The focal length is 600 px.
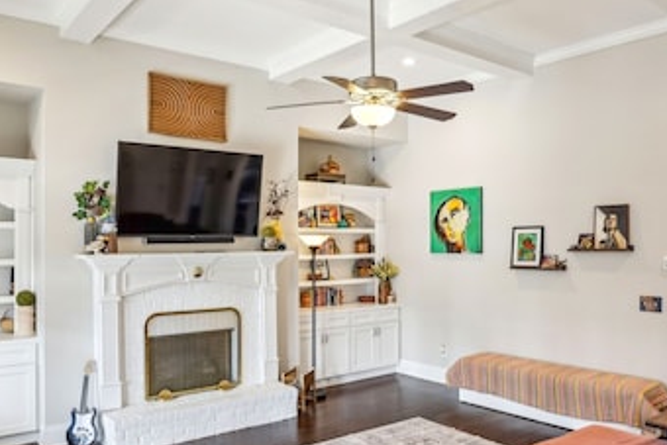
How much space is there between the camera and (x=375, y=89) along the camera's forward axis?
3.49m

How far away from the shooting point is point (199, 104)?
5504mm

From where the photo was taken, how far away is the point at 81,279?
4798 millimetres

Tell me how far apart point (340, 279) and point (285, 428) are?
2.45 metres

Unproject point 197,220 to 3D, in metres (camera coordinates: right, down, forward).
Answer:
(-1.21, -0.01, 5.29)

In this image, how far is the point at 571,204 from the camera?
18.1ft

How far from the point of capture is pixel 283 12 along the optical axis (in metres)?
4.52

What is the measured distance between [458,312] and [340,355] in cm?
138

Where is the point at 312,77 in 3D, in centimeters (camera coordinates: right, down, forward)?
(-20, -137, 578)

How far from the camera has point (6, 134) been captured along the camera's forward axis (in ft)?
16.9

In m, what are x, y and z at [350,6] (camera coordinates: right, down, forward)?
(0.11, -1.47, 4.21)

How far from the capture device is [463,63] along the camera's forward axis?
5.37 metres

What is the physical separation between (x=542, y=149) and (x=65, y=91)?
167 inches

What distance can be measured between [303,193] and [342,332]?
162 centimetres

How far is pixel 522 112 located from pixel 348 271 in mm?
2783

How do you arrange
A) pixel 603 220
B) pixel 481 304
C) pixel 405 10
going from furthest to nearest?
pixel 481 304 → pixel 603 220 → pixel 405 10

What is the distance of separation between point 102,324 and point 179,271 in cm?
77

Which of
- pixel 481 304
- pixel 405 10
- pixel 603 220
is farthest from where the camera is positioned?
pixel 481 304

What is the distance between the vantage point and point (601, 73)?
5320 millimetres

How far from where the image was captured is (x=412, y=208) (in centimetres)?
707

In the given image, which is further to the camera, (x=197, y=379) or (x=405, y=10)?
(x=197, y=379)

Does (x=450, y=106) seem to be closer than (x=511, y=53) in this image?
No

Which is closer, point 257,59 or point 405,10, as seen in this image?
point 405,10
